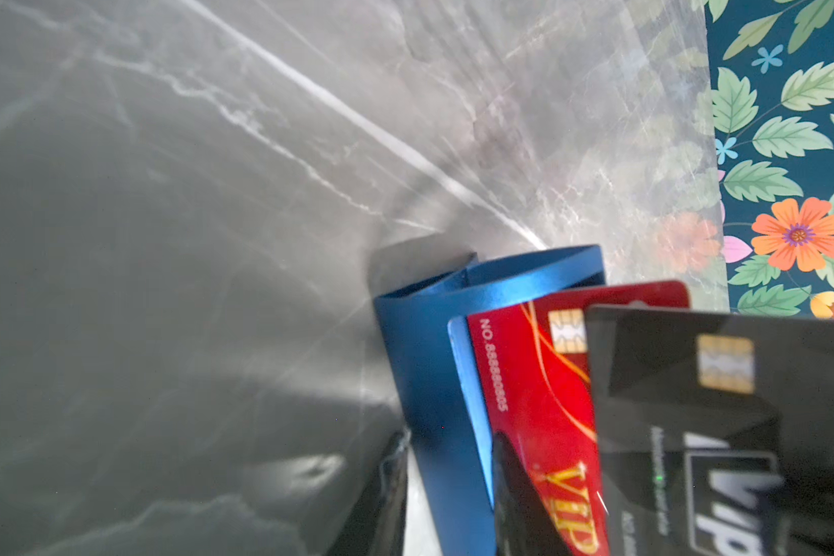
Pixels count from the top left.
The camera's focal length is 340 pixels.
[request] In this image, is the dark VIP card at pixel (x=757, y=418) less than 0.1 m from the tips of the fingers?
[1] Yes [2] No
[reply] [1] Yes
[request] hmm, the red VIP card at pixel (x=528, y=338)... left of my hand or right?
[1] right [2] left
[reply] [1] right
